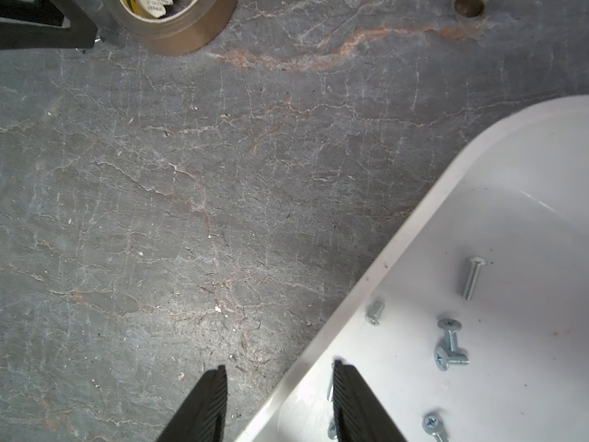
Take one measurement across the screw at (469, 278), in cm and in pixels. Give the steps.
Real size ≈ 2.3 cm
Opposite edges: (462, 296), (479, 256)
Apparent size = √((479 - 462)² + (296 - 256)²) = 43 px
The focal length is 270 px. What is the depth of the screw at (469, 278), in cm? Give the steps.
Distance from the camera = focal length × real size / apparent size = 270 × 2.3 / 43 = 14.4 cm
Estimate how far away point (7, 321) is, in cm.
23.0
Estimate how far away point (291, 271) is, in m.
0.182
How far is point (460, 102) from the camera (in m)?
0.163
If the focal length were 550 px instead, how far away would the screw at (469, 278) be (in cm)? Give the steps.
Distance from the camera = focal length × real size / apparent size = 550 × 2.3 / 43 = 29.4 cm
